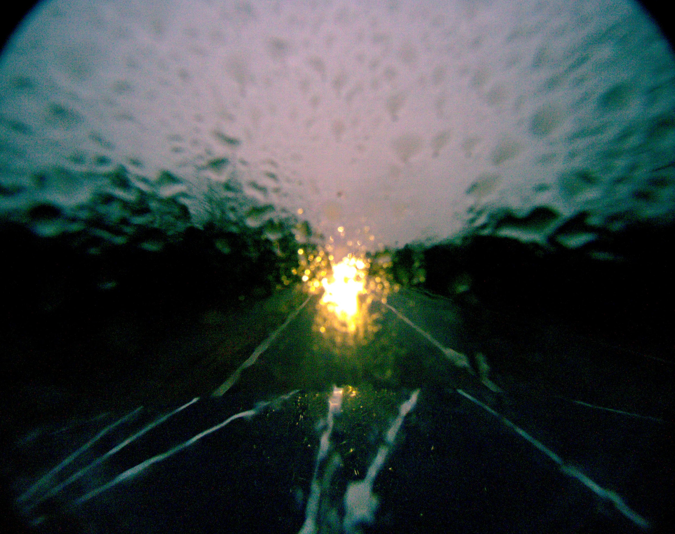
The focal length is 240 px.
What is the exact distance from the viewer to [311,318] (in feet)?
26.1

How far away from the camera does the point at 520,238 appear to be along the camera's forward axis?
14012mm

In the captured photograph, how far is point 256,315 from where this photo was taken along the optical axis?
9639 mm

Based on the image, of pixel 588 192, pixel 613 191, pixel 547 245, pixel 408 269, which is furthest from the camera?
pixel 408 269

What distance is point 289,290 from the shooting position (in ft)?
67.1

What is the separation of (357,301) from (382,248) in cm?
855

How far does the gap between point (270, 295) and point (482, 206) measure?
14491 mm

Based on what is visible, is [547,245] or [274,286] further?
[274,286]

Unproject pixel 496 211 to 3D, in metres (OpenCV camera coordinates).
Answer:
(8.92, -3.27, 13.40)

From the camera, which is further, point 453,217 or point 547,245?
point 453,217

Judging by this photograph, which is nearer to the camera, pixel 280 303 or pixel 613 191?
pixel 613 191

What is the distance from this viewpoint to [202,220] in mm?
21086

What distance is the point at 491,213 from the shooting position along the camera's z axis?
1384 cm

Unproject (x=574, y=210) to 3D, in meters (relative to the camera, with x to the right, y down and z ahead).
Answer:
(9.05, -2.28, 9.11)

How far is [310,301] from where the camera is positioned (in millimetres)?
12074

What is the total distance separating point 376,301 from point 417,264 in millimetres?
20948

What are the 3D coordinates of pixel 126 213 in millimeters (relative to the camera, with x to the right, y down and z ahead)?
(-27017, -7086, 30185)

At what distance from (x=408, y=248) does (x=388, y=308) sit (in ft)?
208

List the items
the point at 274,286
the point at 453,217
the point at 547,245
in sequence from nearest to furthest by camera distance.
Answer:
the point at 547,245, the point at 453,217, the point at 274,286

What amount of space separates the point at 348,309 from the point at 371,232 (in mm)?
6961

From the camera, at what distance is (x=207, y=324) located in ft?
28.2

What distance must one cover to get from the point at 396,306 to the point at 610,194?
26.9 ft

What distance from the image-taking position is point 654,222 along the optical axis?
7.80 m
